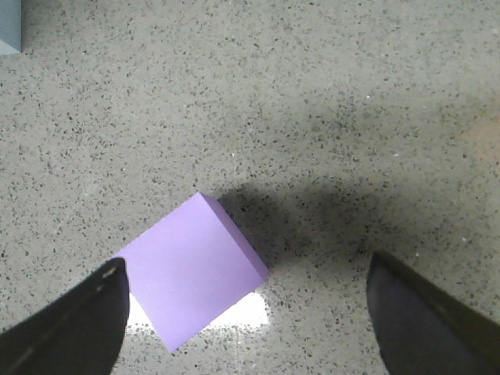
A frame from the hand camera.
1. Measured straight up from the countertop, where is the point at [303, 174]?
0.0 centimeters
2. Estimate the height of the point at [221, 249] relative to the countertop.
6.1 centimeters
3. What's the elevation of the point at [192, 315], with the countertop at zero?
6.1 centimeters
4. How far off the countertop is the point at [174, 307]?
6.1 centimeters
